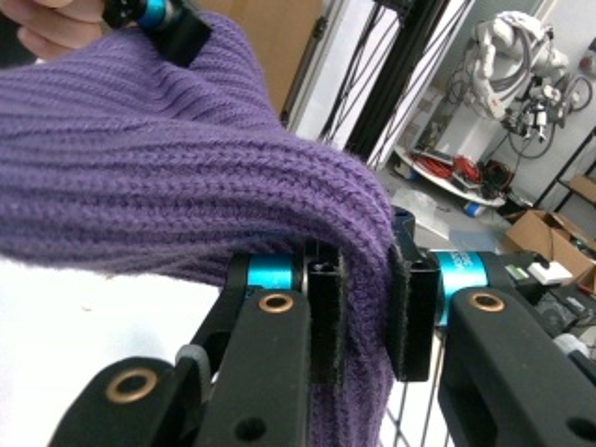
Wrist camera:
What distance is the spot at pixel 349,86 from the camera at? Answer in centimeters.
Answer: 132.6 centimeters
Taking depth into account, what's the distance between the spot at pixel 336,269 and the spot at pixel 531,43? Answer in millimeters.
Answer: 3075 millimeters
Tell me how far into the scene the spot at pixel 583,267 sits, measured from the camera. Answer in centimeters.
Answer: 212.3 centimeters
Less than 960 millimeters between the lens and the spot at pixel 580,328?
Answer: No
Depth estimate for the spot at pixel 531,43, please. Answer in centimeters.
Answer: 251.3 centimeters
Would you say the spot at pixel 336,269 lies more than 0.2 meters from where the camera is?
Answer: No
